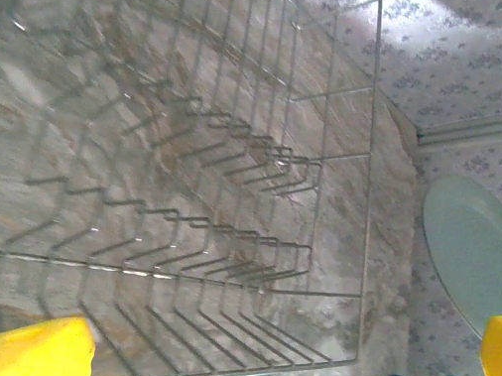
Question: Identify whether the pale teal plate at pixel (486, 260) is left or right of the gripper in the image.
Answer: right

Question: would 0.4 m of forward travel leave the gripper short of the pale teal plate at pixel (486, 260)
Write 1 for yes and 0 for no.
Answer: 0

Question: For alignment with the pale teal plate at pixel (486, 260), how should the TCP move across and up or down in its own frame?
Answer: 0.242 m right, 0.202 m down

